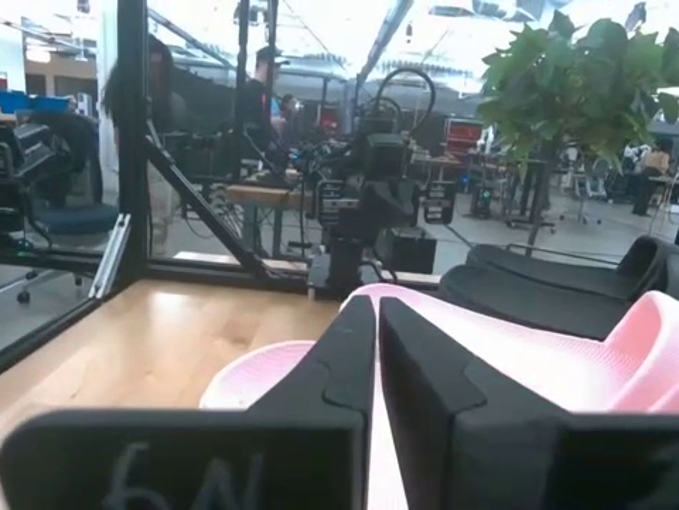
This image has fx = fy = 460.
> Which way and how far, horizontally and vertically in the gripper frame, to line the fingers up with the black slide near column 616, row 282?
right by 200mm, then down by 82mm
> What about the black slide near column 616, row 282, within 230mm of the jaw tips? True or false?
false
